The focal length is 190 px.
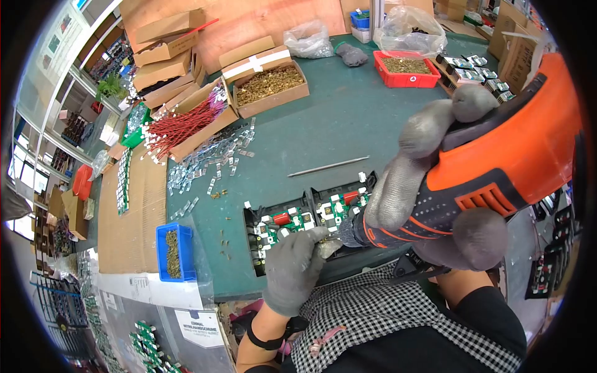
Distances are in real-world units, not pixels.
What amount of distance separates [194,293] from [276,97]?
22.18 inches

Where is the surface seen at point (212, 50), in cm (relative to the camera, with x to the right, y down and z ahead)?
(-35.6, -55.0, 62.6)

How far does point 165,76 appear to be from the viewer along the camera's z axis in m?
0.469

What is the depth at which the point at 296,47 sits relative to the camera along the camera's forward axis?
1.673 feet

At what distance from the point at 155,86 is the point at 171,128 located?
262 millimetres

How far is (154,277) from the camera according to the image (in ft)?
1.317

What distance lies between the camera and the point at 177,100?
586 mm

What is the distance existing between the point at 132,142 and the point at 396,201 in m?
0.935

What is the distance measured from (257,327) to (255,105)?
1.681ft

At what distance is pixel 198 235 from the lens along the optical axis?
0.422 meters

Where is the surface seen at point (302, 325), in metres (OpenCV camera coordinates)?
(0.014, 0.264, 0.272)

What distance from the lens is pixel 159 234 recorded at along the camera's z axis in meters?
0.397

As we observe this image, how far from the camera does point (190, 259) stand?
0.395m

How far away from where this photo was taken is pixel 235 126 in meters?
0.522

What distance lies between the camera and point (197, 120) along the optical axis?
0.452 m

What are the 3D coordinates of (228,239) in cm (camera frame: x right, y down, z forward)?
(-15.4, 13.9, 40.7)
